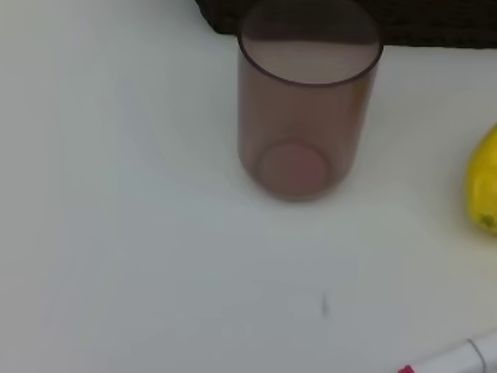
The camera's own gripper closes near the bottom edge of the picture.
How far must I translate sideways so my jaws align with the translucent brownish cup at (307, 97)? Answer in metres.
It's 0.033 metres to the right.
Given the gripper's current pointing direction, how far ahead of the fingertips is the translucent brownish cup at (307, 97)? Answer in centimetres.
Approximately 25.9 centimetres.
